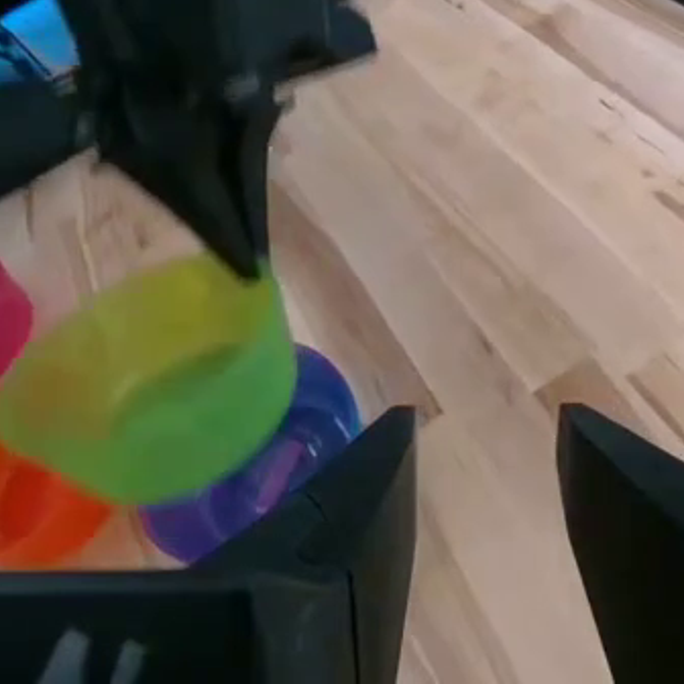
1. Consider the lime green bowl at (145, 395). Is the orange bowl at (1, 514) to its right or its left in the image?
left
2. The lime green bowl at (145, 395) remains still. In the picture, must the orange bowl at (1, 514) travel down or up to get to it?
up
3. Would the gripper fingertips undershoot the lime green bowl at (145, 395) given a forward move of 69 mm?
yep
